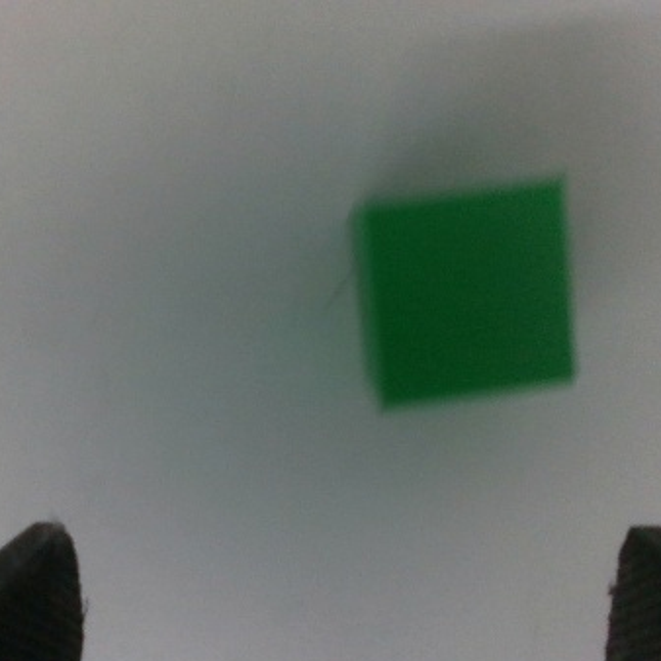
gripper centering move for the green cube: 3.4 cm to the right / 1.3 cm up.
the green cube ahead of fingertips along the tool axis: 10.4 cm.
